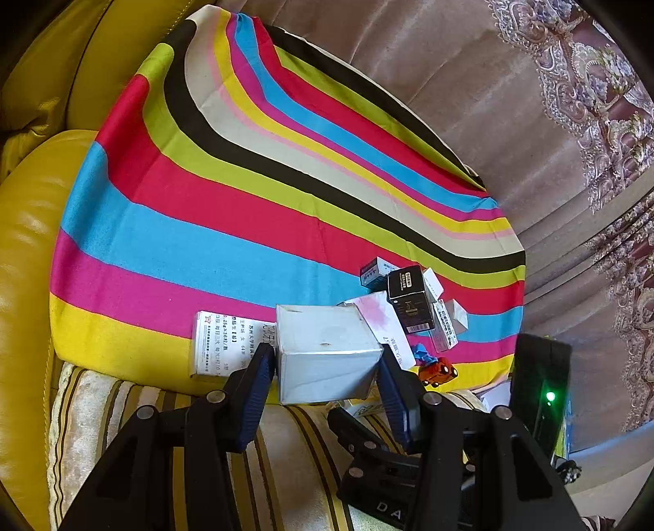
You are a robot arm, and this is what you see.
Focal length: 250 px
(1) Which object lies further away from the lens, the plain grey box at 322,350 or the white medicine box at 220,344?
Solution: The white medicine box.
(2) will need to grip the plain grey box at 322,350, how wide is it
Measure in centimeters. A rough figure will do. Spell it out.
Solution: Four centimetres.
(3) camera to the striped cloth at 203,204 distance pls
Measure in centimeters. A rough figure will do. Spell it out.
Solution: Twenty-two centimetres.
